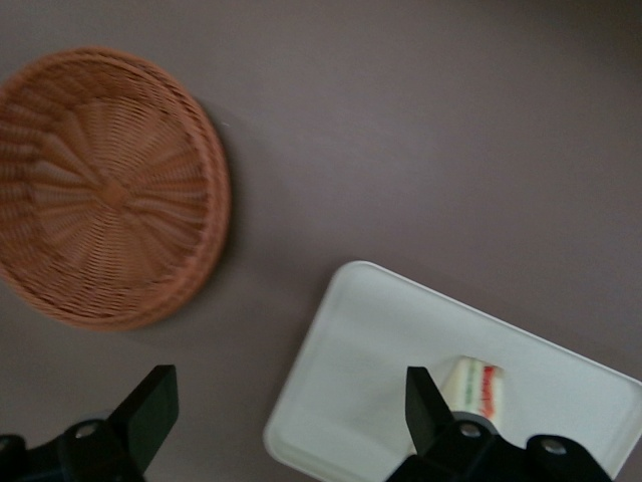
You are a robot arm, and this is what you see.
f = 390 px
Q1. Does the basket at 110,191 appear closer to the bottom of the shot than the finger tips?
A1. no

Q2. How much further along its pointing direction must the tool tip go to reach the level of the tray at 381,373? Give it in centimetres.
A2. 26.7 centimeters

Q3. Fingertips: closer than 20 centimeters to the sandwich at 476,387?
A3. no

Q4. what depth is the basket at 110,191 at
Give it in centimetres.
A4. 44.6 centimeters

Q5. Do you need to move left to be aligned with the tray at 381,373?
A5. no

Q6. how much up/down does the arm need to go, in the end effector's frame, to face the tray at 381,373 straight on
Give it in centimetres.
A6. down: 14.0 centimeters

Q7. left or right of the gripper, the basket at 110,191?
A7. left

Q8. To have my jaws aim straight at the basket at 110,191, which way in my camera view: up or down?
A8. up

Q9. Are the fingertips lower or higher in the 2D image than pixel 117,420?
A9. higher

